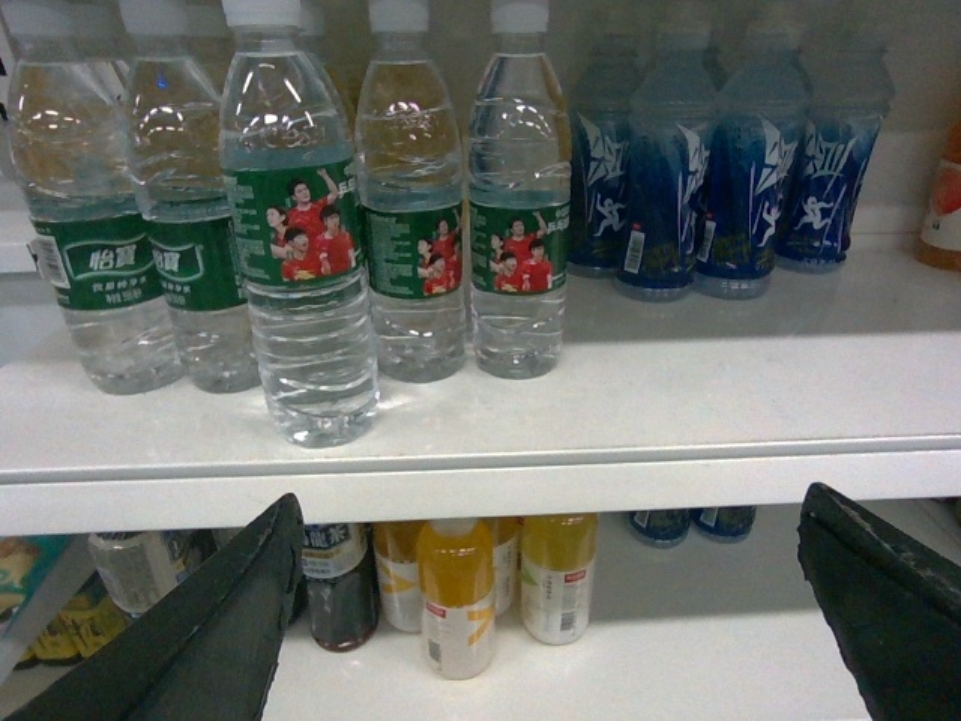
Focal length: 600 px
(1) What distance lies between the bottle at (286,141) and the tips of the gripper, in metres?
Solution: 0.227 m
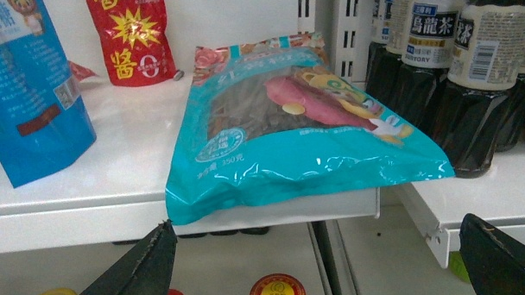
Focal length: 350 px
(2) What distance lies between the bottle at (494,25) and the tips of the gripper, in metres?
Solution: 0.301 m
